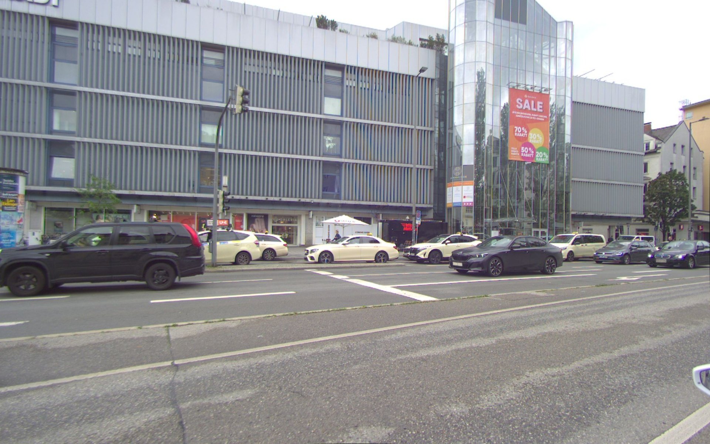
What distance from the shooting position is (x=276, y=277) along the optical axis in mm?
11327

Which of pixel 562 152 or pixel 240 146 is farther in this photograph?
pixel 562 152

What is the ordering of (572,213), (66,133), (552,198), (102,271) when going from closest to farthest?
(102,271), (66,133), (552,198), (572,213)

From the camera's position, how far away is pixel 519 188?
3607 centimetres

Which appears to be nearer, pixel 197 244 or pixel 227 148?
pixel 197 244

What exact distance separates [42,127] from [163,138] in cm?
870

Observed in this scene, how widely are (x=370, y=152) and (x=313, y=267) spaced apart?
79.4ft

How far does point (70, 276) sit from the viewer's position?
8.44 meters

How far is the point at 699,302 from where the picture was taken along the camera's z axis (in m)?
7.16

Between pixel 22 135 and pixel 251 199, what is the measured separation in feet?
58.3

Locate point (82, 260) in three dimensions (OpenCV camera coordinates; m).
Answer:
(-6.39, 0.79, 8.46)

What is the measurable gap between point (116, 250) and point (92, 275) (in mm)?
763

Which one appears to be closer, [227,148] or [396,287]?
[396,287]

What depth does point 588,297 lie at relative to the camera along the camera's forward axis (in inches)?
300

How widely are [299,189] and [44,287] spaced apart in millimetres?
27561

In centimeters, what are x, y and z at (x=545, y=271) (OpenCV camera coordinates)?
(729, 176, 1413)

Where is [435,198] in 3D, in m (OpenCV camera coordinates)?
(8.40, -2.75, 39.61)

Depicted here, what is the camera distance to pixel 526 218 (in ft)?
111

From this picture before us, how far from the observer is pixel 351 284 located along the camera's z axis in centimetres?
1011

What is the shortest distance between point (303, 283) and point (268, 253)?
34.8 feet

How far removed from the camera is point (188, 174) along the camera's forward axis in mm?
32630

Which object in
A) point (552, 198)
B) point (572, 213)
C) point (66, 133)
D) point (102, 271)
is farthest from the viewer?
point (572, 213)

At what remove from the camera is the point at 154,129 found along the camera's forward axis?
104ft
